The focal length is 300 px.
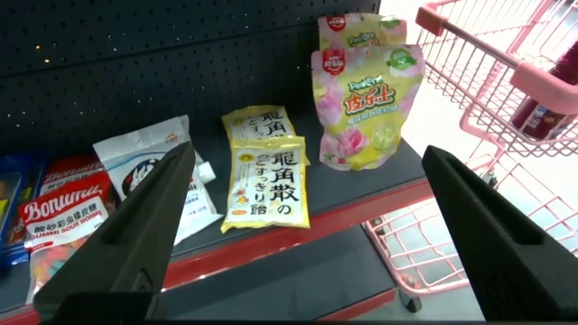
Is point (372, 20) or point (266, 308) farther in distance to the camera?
point (266, 308)

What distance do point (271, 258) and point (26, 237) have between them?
0.53m

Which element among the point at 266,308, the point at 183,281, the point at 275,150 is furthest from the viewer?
the point at 266,308

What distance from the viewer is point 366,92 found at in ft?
1.45

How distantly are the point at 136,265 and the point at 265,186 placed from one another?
1.280ft

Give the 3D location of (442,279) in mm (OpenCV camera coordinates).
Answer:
(399, 283, 752)

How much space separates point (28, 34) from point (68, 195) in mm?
233

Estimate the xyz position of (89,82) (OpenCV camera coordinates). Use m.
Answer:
(-0.323, -0.141, 0.486)

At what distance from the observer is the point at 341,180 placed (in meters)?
0.51

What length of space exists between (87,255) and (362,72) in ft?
1.41

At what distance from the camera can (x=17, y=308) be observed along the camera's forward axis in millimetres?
374

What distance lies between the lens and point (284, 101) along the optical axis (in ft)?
2.10

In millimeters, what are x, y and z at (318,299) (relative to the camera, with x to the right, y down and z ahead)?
(80, 331, 747)

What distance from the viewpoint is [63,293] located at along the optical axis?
0.06m

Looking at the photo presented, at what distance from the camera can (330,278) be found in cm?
77.9

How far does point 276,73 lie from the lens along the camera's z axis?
58.9 cm

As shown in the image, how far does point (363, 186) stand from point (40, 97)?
546 mm

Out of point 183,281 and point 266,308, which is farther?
point 266,308

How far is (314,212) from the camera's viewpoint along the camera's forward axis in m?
0.47

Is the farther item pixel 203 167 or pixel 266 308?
pixel 266 308

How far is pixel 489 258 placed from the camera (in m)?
0.09

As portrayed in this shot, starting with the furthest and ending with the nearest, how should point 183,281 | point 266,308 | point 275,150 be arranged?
point 266,308, point 275,150, point 183,281

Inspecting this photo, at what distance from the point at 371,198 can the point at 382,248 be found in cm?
38.9
